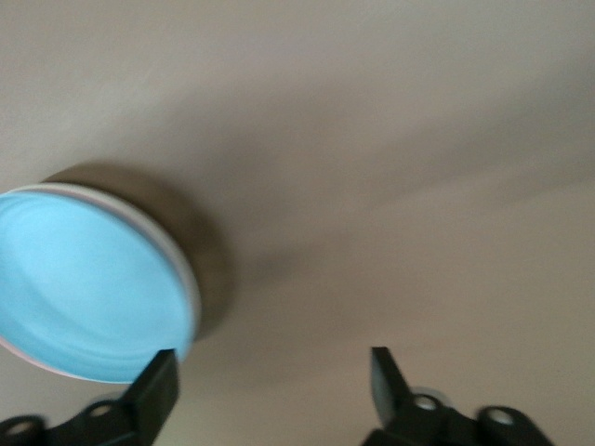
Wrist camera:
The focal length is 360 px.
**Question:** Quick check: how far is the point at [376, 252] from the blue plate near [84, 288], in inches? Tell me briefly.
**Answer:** About 10 inches apart.

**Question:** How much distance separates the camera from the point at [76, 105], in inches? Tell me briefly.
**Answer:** Roughly 10 inches.

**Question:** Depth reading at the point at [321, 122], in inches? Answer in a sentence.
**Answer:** I'd estimate 10 inches.

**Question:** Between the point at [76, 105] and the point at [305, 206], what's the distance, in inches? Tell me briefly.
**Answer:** 7 inches or so.

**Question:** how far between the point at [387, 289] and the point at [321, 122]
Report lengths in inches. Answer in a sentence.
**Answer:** They're about 6 inches apart.

